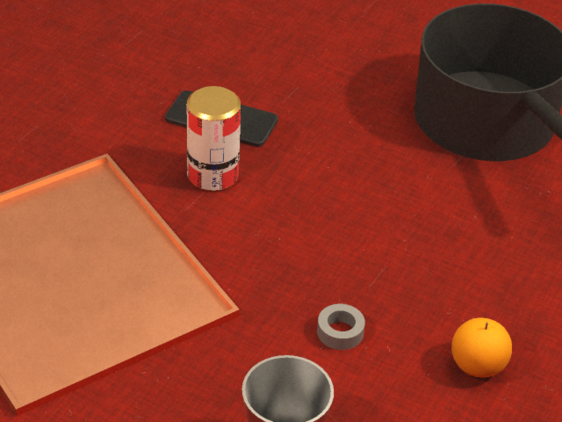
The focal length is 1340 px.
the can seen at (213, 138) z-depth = 164 centimetres.
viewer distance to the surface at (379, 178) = 173 centimetres.
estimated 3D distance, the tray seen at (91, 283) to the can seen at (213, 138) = 23 centimetres.
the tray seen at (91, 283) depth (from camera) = 157 centimetres.
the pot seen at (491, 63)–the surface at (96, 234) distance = 63 centimetres.
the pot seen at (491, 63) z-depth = 189 centimetres.
